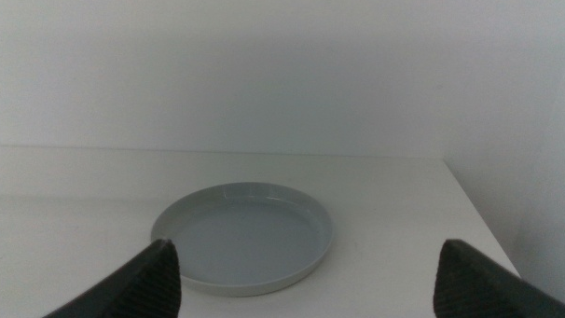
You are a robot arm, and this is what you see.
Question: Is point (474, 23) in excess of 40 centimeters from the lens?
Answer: yes

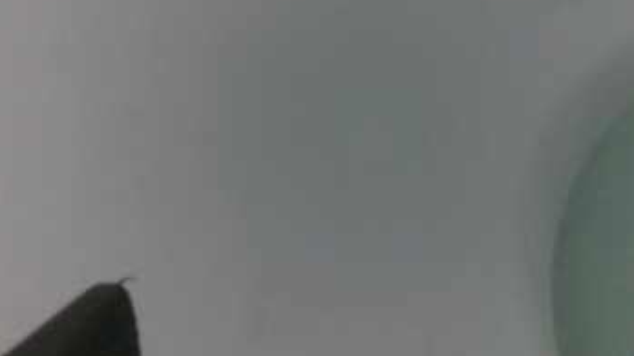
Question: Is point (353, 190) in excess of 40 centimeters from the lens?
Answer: no

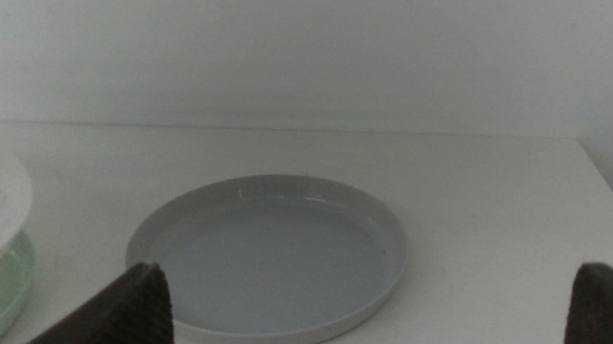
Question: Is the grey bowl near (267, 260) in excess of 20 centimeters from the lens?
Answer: yes

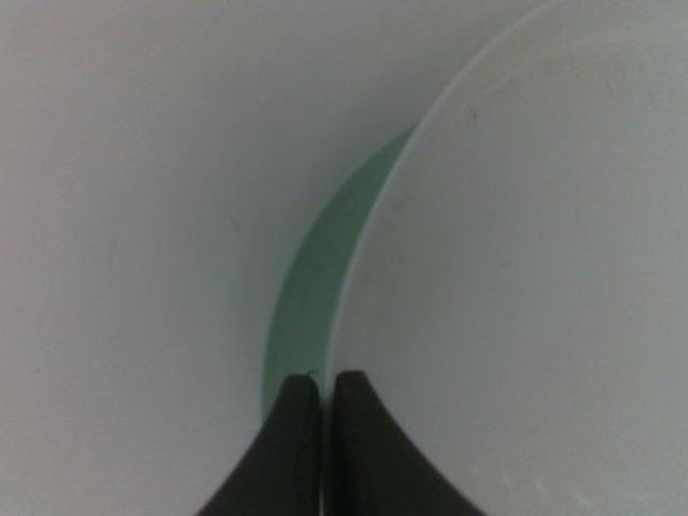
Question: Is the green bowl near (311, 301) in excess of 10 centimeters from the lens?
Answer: yes

